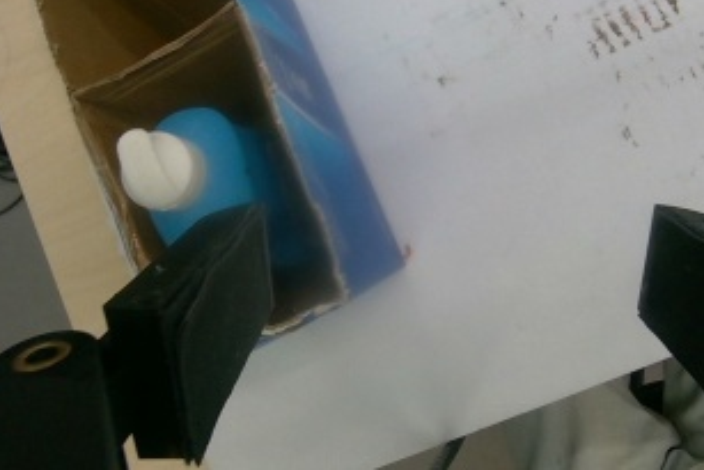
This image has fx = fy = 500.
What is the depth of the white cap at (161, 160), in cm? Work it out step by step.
Actual span ≈ 3.3 cm
Edges: (161, 131), (161, 209)
Span in the image = 209 - 131 = 78 px
Distance from the camera = focal length * actual span / span in the image = 500 * 3.3 / 78 = 21.2 cm
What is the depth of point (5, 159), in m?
1.136
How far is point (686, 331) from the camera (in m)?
0.084
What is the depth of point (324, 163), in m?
0.272
